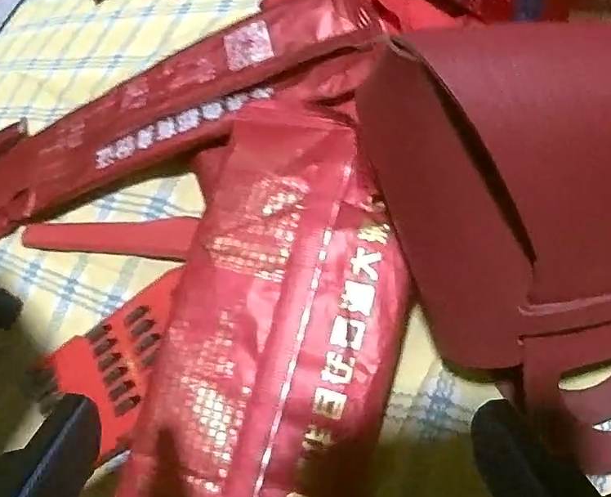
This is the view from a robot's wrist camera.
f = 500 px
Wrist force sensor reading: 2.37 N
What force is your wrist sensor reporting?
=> 2.37 N
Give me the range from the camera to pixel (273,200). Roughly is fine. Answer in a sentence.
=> The picture puts pixel (273,200) at a depth of 17 centimeters.
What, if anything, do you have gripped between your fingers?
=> Nothing that can be seen
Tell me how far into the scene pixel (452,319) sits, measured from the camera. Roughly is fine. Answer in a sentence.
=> As far as I can tell, pixel (452,319) is 13 centimeters from the camera.
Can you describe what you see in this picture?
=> Several shiny red packets with printed characters, a dark red bag with a flap and some other red items lie on a yellow, white and blue checked cloth, with dark gripper fingertips at the lower edges.
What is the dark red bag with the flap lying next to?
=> It is next to a shiny red packet with gold writing on it.
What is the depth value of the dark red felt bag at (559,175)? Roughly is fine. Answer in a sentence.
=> The picture puts the dark red felt bag at (559,175) at a depth of 10 centimeters.
